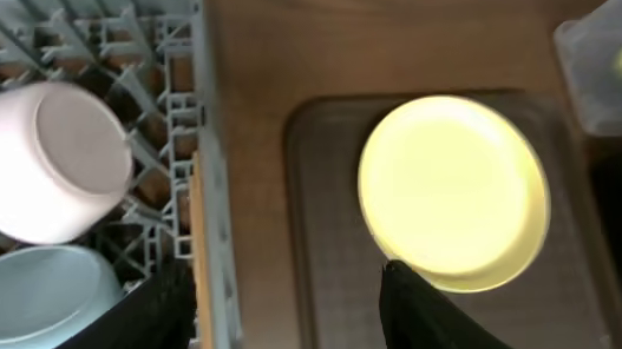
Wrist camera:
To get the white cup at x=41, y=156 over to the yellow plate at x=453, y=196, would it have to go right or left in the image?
right
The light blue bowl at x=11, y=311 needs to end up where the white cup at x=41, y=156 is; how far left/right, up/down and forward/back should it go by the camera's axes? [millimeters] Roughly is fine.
right: 12mm; up: 90mm; forward: 11mm
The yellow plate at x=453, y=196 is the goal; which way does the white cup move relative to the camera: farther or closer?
farther
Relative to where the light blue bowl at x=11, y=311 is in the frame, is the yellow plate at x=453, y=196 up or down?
up
